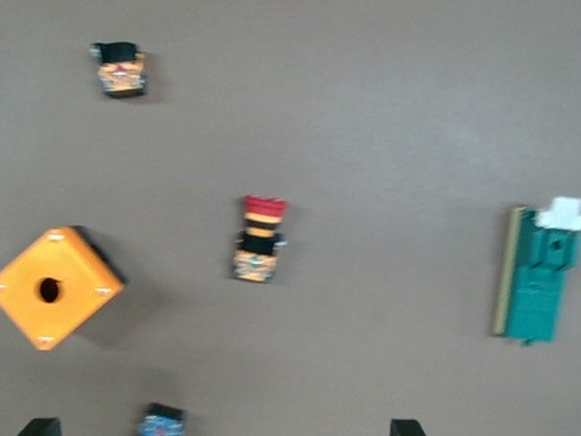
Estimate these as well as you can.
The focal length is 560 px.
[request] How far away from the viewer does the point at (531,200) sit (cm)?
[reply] approx. 52.9 cm
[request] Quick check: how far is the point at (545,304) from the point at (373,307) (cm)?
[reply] approx. 15.3 cm
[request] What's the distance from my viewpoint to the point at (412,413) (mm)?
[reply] approx. 533 mm
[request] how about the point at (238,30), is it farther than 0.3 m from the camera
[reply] yes
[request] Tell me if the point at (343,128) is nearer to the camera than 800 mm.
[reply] yes
